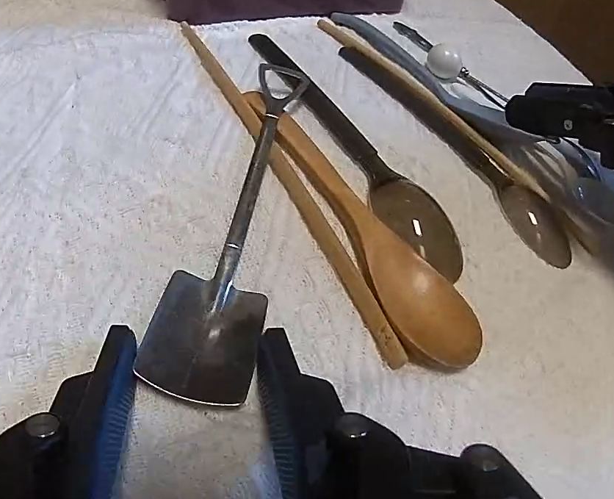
1. Who's closer to the camera, the spot at pixel <199, 183> or the spot at pixel <204, 38>?
the spot at pixel <199, 183>
2. Tell me the depth offset from the spot at pixel <255, 479> to the spot at pixel <374, 20>. Answer in centimetres.
approximately 17.6 cm
3. i need the depth for the spot at pixel <1, 220>
Answer in centimetres.
approximately 13.2 cm
4. How far off is the spot at pixel <338, 53> from whoever took this picture? Answer in centimetres.
approximately 24.3 cm
5. What's the camera's distance to the spot at pixel <96, 264>? Answer in centimetres.
approximately 13.3 cm
6. I'm wondering how far the spot at pixel <374, 20> is from the spot at pixel <338, 53>. Answer in centimetres.
approximately 6.9 cm
